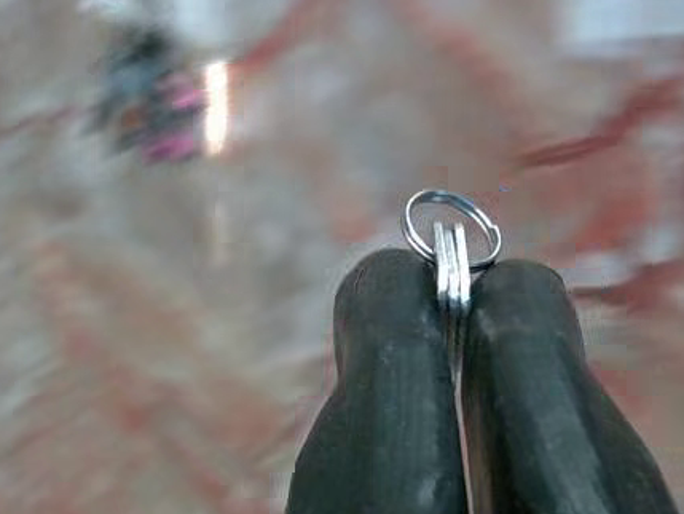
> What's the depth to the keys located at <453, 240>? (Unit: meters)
around 0.105 m
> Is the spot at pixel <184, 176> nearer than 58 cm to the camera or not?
yes
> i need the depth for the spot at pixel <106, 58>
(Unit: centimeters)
around 44.0 cm
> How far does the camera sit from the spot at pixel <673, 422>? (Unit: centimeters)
around 35.9 cm
